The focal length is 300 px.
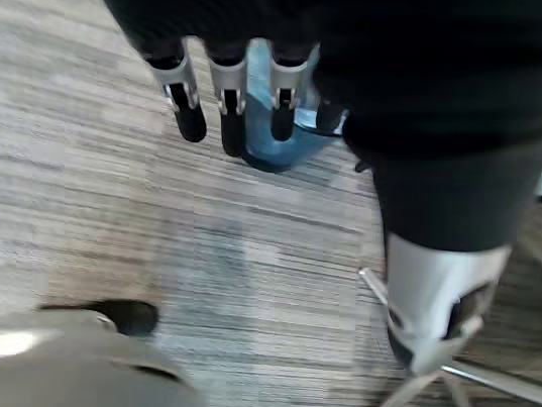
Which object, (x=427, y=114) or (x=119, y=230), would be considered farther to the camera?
(x=119, y=230)

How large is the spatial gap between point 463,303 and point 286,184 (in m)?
0.57

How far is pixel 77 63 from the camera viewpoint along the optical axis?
0.56 m

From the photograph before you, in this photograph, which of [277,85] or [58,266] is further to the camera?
[58,266]

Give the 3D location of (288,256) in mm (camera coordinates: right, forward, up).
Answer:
(35, 618, -106)

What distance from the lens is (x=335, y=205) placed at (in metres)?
0.68

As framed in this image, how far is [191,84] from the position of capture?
13.8 centimetres

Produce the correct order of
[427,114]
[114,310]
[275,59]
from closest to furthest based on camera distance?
[427,114] → [275,59] → [114,310]

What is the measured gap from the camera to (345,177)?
0.70 metres

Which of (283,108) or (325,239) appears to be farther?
(325,239)

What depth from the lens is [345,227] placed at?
2.211 feet

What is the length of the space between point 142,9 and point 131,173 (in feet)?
1.74

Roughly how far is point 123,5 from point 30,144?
57.8 centimetres

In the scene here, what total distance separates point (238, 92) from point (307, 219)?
0.50 metres

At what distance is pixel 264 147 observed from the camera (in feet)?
1.77

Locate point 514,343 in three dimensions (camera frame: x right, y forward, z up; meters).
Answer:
(0.580, 0.739, -0.335)

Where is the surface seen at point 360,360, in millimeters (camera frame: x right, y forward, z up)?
(181, 624, -316)

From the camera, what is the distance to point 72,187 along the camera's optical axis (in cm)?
51.5

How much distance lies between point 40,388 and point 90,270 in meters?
0.37

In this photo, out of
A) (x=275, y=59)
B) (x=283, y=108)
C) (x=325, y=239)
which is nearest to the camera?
(x=275, y=59)

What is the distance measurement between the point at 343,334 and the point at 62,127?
65.4cm

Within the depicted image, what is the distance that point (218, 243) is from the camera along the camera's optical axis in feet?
1.89

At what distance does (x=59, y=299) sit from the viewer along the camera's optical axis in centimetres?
47.6
